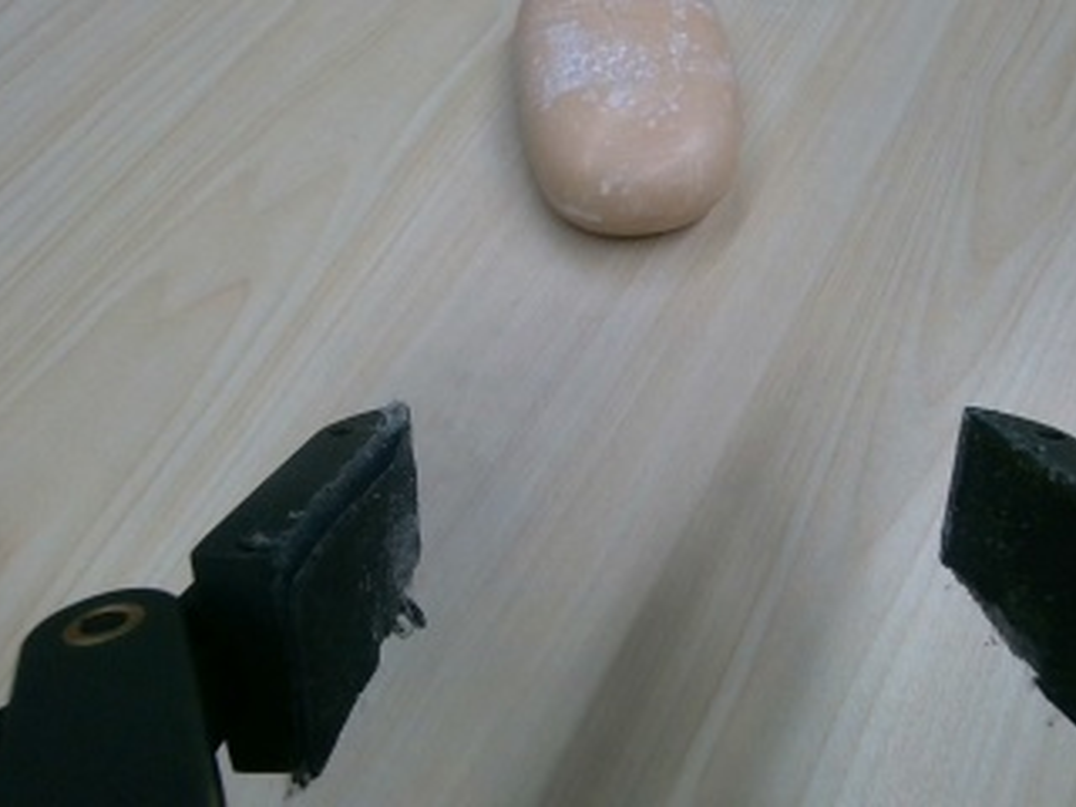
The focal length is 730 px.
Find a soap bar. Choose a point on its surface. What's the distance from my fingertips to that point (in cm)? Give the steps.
Where the fingertips would meet: at (685, 445), depth ≈ 11.2 cm
Soap bar: at (630, 119), depth ≈ 17.6 cm
Forward = object depth − fingertip depth = 17.6 − 11.2 = 6.4 cm
Right of the fingertips ≈ -0.7 cm
Down from the fingertips ≈ -7.5 cm
Distance = √(forward² + right² + down²) = √(6.4² + (-0.7)² + (-7.5)²) = 9.9 cm
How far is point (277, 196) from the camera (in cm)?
19.8
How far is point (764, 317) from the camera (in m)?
0.183
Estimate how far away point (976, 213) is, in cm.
19.4
